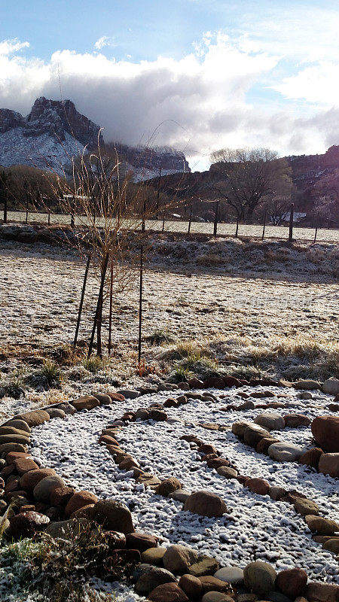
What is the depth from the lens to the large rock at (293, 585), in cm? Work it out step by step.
Edge pixels: (275, 582), (307, 582)
True size parallel to the image plane ~ 15.7 cm
Size in the image = 307 - 275 = 32 px
Focal length ~ 440 px
Depth = focal length * true size / size in the image = 440 * 15.7 / 32 = 215.9 cm
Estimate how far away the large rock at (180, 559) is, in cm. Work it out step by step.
Edge pixels: (167, 548), (195, 562)
True size parallel to the image plane ~ 16.8 cm
Size in the image = sqrt((195 - 167)**2 + (562 - 548)**2) = 31 px
Depth = focal length * true size / size in the image = 440 * 16.8 / 31 = 238.5 cm
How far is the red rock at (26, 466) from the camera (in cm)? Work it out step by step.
Edge pixels: (15, 469), (34, 461)
True size parallel to the image plane ~ 15.5 cm
Size in the image = sqrt((34 - 15)**2 + (469 - 461)**2) = 21 px
Depth = focal length * true size / size in the image = 440 * 15.5 / 21 = 324.8 cm
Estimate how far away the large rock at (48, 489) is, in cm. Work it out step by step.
Edge pixels: (59, 476), (35, 501)
True size parallel to the image plane ~ 22.9 cm
Size in the image = sqrt((59 - 35)**2 + (501 - 476)**2) = 35 px
Depth = focal length * true size / size in the image = 440 * 22.9 / 35 = 287.9 cm
